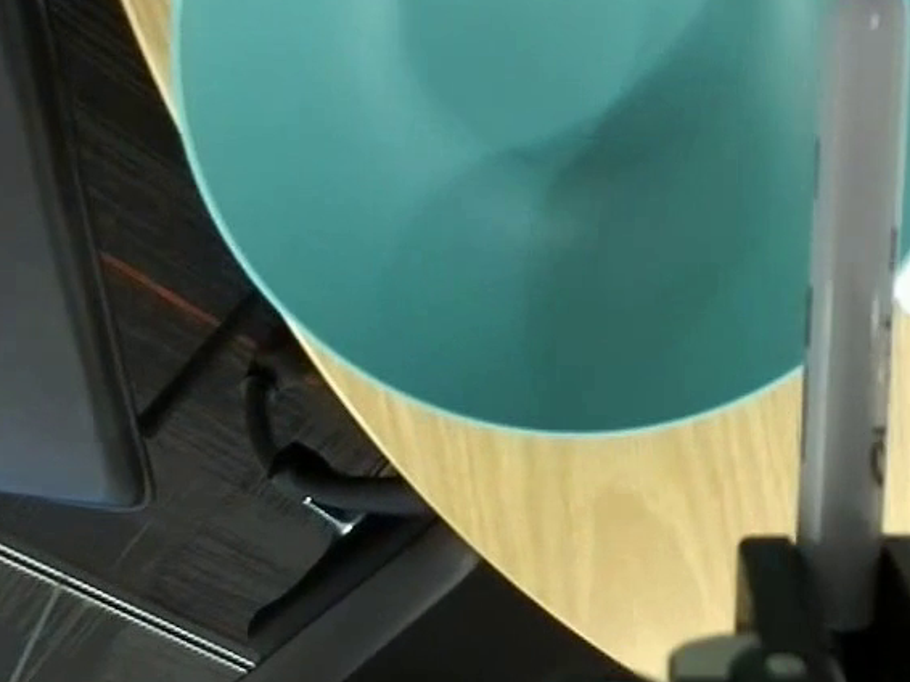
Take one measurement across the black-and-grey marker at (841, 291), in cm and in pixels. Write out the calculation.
Actual size: about 1.0 cm
Edge pixels: (810, 290), (892, 295)
Apparent size = sqrt((892 - 810)^2 + (295 - 290)^2) = 82 px
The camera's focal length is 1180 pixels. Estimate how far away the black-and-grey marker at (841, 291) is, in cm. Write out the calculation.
Depth = focal length * actual size / apparent size = 1180 * 1.0 / 82 = 14.4 cm
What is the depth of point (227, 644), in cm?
144.2
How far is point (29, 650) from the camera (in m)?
1.45
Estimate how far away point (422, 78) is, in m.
0.30
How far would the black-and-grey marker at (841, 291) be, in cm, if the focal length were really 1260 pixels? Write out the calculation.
Depth = focal length * actual size / apparent size = 1260 * 1.0 / 82 = 15.4 cm
